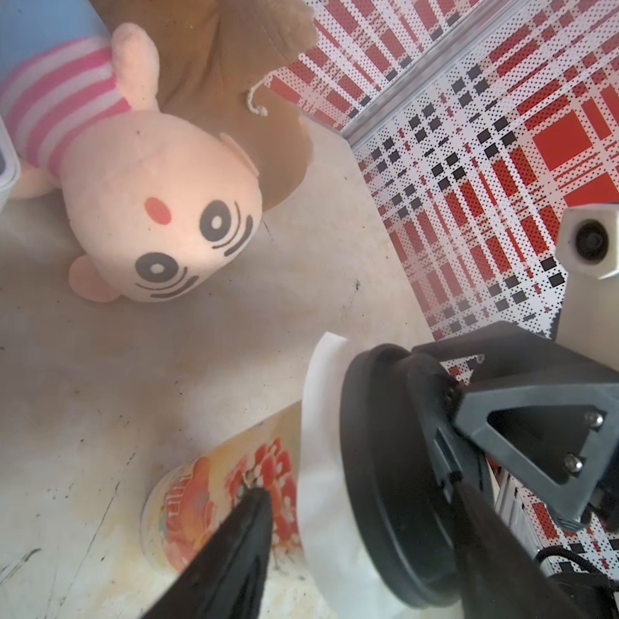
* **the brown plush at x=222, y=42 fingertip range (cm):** 29.3
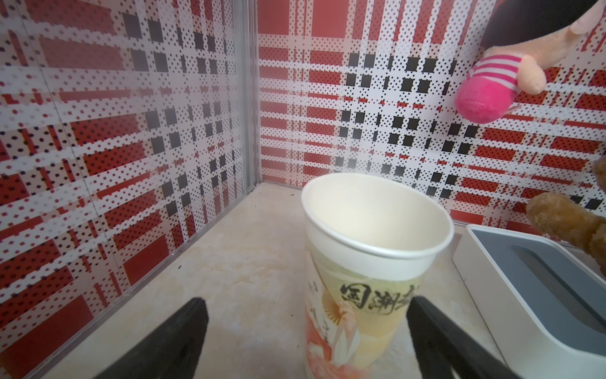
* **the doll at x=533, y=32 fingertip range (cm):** 42.7
